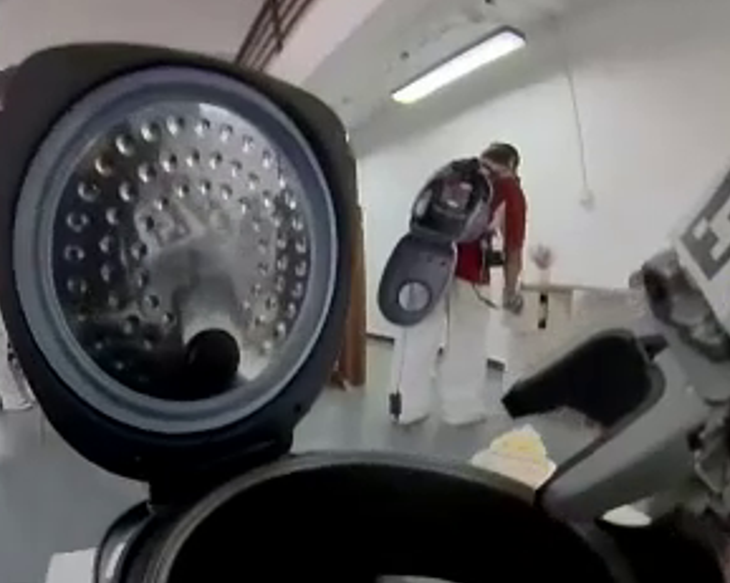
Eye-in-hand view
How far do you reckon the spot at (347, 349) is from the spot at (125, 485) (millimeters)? 1761
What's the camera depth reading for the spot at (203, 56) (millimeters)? 204
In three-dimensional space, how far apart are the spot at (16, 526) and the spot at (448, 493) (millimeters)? 1757
